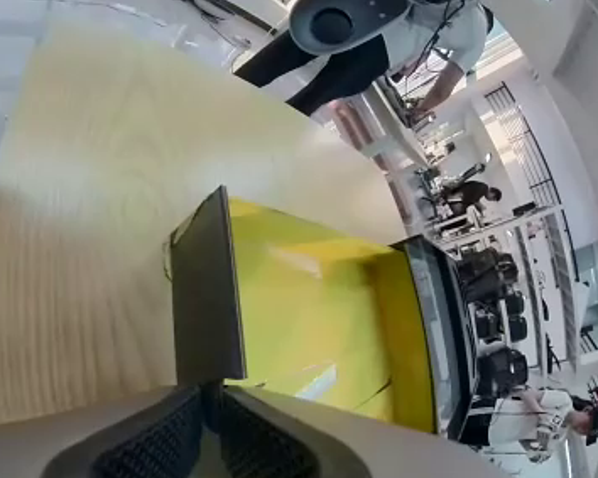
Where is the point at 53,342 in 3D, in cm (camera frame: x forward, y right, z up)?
(15.2, -22.0, -9.5)

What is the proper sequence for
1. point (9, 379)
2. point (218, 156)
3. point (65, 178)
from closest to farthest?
point (9, 379)
point (65, 178)
point (218, 156)

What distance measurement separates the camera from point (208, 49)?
9.472 feet

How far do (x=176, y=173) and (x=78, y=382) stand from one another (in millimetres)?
299

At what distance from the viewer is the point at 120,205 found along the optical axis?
25.7 cm

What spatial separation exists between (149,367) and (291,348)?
22.1 cm

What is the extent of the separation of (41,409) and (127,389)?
0.286 ft

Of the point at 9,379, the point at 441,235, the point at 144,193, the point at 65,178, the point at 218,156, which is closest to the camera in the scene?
the point at 9,379

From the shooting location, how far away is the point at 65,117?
0.762ft

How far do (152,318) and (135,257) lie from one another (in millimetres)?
74

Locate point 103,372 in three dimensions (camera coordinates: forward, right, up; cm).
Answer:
(17.9, -18.1, -13.1)

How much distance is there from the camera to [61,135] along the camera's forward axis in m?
0.222

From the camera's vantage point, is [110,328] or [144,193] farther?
[144,193]

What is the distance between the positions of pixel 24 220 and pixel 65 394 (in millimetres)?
185

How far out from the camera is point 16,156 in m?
0.171

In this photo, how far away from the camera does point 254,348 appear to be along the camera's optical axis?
0.332 meters

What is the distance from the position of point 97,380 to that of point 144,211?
0.206 metres

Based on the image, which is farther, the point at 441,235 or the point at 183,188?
the point at 441,235

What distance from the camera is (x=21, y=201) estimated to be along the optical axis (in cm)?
16.5

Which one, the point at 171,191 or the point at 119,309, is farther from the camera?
the point at 171,191

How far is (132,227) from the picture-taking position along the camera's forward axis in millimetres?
260

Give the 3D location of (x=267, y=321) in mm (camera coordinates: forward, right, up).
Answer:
(367, -42, -122)

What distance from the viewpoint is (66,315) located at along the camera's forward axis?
17.1 cm
